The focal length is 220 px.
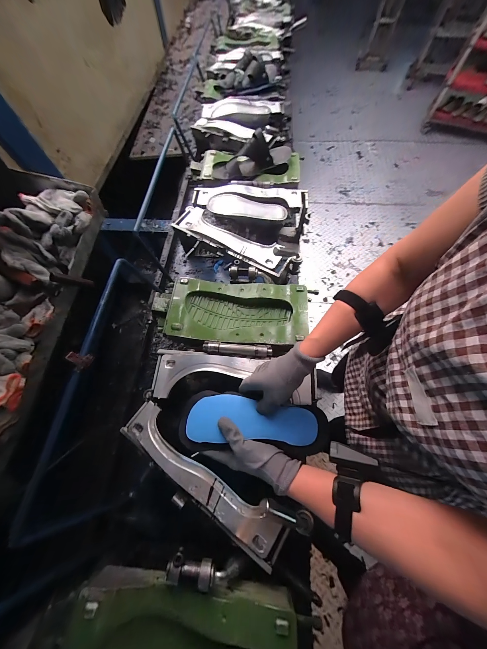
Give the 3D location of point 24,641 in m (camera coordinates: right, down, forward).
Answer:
(-0.728, 1.056, 0.720)

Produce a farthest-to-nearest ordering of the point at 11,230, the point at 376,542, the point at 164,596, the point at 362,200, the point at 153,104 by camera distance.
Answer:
the point at 362,200 > the point at 153,104 > the point at 11,230 > the point at 164,596 > the point at 376,542

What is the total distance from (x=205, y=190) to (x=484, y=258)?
0.796 m

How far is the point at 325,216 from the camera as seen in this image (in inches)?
77.03

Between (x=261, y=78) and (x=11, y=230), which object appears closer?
(x=11, y=230)

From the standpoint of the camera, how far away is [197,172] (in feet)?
2.711

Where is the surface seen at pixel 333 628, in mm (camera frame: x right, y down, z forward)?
(371, 1251, 889)

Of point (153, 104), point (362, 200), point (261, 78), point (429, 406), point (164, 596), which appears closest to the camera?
point (429, 406)

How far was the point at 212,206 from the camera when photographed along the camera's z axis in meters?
0.707

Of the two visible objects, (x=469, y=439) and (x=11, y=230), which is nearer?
(x=469, y=439)

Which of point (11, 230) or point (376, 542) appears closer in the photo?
point (376, 542)

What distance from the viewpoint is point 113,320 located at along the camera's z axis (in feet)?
4.734

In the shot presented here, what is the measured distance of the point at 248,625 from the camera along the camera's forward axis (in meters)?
0.329

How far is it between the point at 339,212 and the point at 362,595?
90.26 inches

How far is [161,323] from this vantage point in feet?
1.855

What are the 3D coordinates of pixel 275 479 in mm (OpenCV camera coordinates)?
(52, 254, 354)

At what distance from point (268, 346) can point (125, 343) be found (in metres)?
1.301

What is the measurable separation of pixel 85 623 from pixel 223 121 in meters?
1.478

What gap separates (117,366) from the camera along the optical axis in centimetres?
141.5

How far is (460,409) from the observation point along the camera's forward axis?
0.192 meters

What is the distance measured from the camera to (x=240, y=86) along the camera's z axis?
1.047m

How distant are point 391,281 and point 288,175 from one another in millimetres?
689

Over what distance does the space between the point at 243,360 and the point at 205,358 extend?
0.087m
